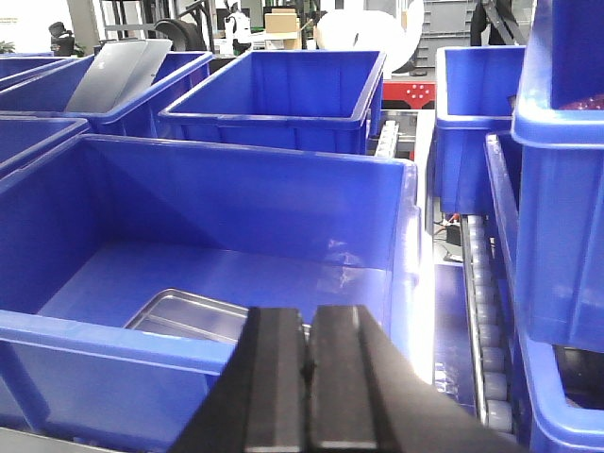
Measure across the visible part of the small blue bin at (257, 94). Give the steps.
Real size ≈ 41.0 cm
Edge pixels: (190, 90), (381, 104)
Size in pixels = √((381 - 190)² + (104 - 90)²) = 192 px
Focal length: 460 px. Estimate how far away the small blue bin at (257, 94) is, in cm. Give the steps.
Distance from the camera = focal length · real size / size in pixels = 460 · 41.0 / 192 = 98.2 cm
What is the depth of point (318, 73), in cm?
106.3
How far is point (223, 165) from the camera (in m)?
0.619
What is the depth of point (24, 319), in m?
0.351
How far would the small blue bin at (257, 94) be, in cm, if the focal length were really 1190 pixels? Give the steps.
Distance from the camera = focal length · real size / size in pixels = 1190 · 41.0 / 192 = 254.1 cm
